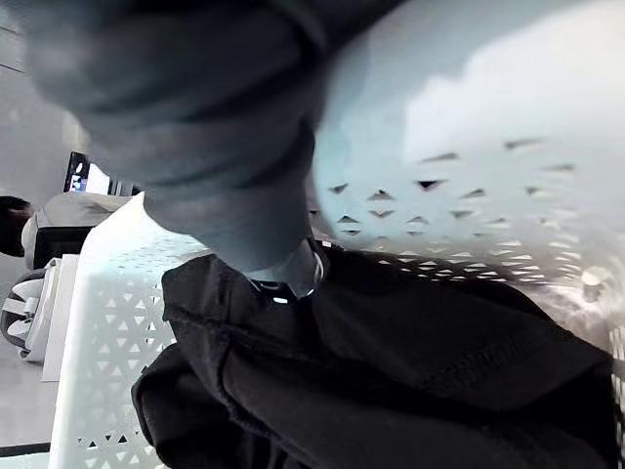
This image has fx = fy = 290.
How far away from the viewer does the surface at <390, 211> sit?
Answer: 93 millimeters
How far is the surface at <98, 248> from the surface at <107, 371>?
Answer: 89 millimeters
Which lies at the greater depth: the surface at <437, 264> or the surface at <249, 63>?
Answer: the surface at <437, 264>
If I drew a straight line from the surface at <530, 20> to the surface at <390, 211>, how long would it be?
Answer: 59 millimeters
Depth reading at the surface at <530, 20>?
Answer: 38 millimeters
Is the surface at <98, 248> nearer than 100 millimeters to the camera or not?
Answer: no
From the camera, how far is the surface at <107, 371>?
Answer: 203 millimeters
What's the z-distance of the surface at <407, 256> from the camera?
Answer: 123 millimeters
